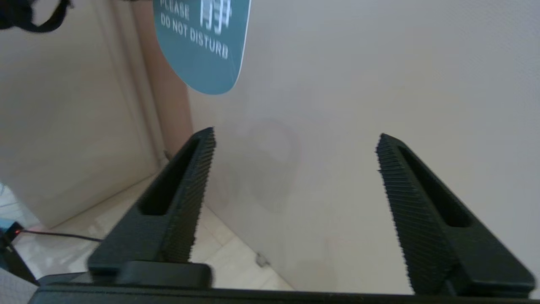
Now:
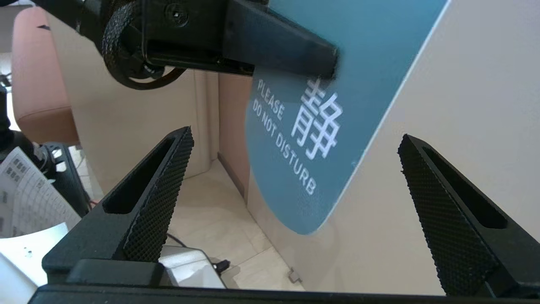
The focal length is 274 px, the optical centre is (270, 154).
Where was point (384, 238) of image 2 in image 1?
[333, 210]
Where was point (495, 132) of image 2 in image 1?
[409, 93]
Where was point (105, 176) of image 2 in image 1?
[37, 199]
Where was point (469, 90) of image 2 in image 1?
[381, 55]
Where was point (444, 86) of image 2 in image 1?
[359, 53]
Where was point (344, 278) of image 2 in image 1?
[306, 253]
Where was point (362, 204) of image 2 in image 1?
[308, 180]
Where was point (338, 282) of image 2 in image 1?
[302, 257]
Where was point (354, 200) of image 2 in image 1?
[301, 178]
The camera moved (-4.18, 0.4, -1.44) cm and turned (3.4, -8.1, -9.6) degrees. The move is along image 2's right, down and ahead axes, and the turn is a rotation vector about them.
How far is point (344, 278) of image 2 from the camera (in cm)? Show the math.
Match in image 1: (306, 253)
Lens distortion: small
With the camera's turn undone = (306, 253) rotated by (-3.4, 8.1, 9.6) degrees = (328, 283)
Parallax in x = 328 - 344 = -16 px
Pixels from centre = 328 - 270 = 58 px
Depth = (focal length * move right - pixels from centre * move ahead) / parallax = (274 * (-4.18) - 58 * (-1.44)) / (-16) = (-1145.32 - (-83.52)) / (-16) = -1061.8 / (-16) = 66.4 cm
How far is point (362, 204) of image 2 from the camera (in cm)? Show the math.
Match in image 1: (308, 180)
Lens distortion: small
With the camera's turn undone = (308, 180) rotated by (-3.4, 8.1, 9.6) degrees = (342, 207)
Parallax in x = 342 - 362 = -20 px
Pixels from centre = 342 - 270 = 72 px
Depth = (focal length * move right - pixels from centre * move ahead) / parallax = (274 * (-4.18) - 72 * (-1.44)) / (-20) = (-1145.32 - (-103.68)) / (-20) = -1041.64 / (-20) = 52.1 cm
